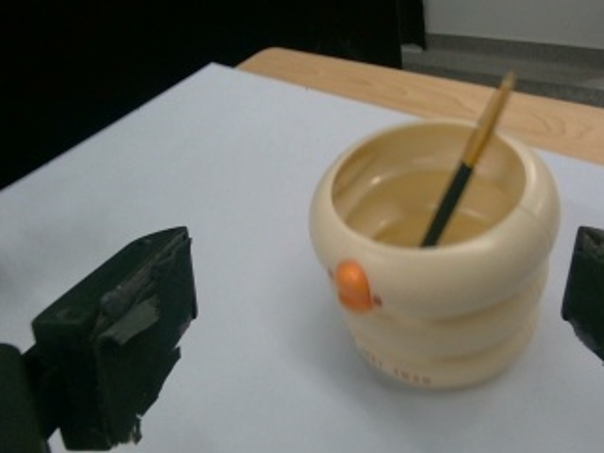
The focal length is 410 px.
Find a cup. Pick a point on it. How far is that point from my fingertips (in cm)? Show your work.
Where the fingertips would meet: at (371, 250), depth ~ 11.2 cm
Cup: at (438, 302), depth ~ 14.6 cm
Ahead = object depth - fingertip depth = 14.6 - 11.2 = 3.4 cm
Right of the fingertips ~ 2.7 cm
Down from the fingertips ~ 2.1 cm
Distance = sqrt(ahead**2 + right**2 + down**2) = sqrt(3.4**2 + 2.7**2 + 2.1**2) = 4.8 cm
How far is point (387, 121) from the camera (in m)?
0.382
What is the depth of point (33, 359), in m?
0.060
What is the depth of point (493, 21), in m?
1.572
